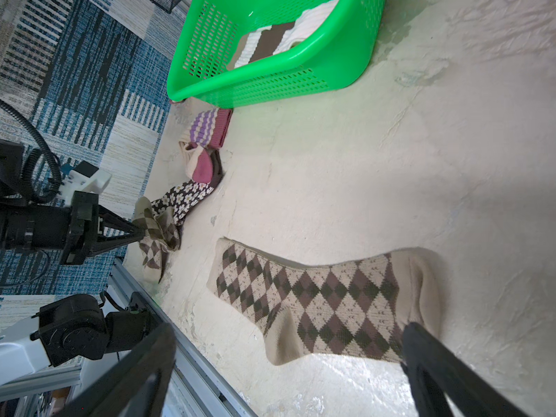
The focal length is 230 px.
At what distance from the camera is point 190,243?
44.0cm

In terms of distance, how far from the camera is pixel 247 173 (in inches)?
14.63

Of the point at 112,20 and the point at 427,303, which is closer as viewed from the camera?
the point at 427,303

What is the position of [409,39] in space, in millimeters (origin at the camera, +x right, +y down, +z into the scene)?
(138, -164, 237)

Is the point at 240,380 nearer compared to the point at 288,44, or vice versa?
the point at 240,380

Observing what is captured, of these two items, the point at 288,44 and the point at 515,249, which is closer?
the point at 515,249

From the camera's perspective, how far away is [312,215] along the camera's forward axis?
272 mm

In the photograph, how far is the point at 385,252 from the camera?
21.0cm

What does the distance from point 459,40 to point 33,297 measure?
92.4 cm

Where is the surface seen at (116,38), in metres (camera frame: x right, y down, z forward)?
(-0.424, -0.420, 0.636)

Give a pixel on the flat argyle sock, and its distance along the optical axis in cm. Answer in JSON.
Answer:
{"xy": [319, 296], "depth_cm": 24.1}

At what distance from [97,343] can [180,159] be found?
1.171 ft

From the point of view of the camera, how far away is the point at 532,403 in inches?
5.28

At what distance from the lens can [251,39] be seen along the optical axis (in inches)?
16.66

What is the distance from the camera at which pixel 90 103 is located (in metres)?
0.620

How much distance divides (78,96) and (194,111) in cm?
30.2

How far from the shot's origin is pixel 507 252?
155mm

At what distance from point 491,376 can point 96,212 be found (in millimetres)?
460
